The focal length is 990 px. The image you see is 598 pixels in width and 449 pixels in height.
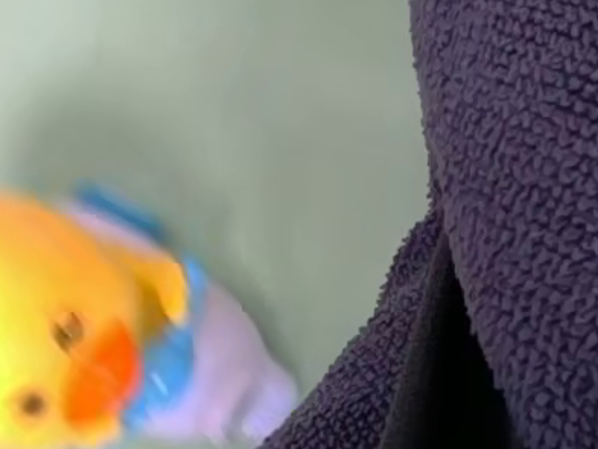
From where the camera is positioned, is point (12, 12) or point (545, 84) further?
point (12, 12)

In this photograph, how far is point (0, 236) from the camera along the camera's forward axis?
205 mm

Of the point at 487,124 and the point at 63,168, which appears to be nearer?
the point at 487,124

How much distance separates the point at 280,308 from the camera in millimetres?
301

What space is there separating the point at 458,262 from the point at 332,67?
0.739 ft

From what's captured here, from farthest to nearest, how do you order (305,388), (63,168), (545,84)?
(63,168)
(305,388)
(545,84)

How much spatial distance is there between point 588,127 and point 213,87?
0.247 metres

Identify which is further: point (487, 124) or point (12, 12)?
point (12, 12)

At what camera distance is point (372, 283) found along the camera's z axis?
0.295 m

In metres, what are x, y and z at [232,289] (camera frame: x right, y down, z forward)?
(-0.018, 0.020, 0.305)

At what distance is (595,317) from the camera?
0.073 metres

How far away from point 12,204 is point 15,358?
0.034 m

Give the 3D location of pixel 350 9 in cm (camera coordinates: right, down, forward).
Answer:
(1.7, -6.6, 30.8)

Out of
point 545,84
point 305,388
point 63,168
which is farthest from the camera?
point 63,168

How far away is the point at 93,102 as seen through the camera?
0.323m

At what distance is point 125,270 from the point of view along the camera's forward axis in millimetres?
227

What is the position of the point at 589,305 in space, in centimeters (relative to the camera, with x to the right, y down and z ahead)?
(2.2, 0.6, 7.4)

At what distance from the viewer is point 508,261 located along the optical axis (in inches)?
3.14

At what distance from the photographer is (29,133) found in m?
0.327

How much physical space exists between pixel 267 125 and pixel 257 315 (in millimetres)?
58

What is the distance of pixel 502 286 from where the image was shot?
3.17 inches

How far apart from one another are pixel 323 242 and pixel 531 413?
0.735 feet

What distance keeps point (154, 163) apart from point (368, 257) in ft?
0.238
